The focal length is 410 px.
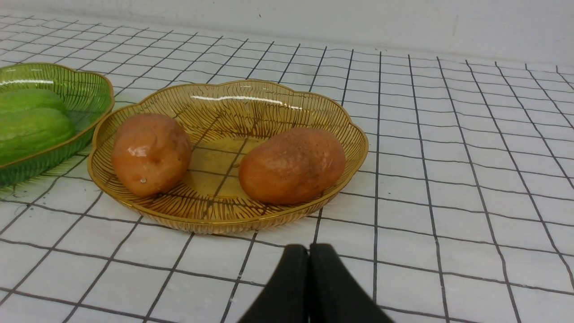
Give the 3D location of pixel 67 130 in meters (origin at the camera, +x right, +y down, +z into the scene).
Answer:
(-0.228, -0.038, 0.407)

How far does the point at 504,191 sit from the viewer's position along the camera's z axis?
1.311ft

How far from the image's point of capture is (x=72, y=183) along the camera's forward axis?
1.237 ft

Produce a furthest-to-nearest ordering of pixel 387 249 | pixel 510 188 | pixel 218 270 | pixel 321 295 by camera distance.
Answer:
1. pixel 510 188
2. pixel 387 249
3. pixel 218 270
4. pixel 321 295

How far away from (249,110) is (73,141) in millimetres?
184

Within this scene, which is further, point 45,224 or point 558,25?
point 558,25

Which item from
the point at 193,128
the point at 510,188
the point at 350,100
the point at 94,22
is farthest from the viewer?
the point at 94,22

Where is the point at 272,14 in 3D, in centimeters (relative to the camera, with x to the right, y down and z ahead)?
(-4.2, -28.1, 74.4)

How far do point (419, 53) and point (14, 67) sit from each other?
2.009ft

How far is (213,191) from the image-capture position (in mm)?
377

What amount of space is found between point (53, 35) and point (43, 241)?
21.64 inches

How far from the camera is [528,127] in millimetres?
513

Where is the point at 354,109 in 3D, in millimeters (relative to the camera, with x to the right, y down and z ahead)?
(76, -78, 532)

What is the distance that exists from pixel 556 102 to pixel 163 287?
57.2 cm

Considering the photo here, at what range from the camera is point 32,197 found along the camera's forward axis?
14.16 inches

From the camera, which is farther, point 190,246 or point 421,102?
point 421,102

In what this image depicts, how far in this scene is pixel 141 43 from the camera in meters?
0.706

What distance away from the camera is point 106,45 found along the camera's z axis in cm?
69.0

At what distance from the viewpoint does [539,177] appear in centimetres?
42.2

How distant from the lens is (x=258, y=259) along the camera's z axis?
0.312m

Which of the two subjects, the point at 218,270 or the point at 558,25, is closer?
the point at 218,270

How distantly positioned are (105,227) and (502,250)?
1.062 ft

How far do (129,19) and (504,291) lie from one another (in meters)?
0.794
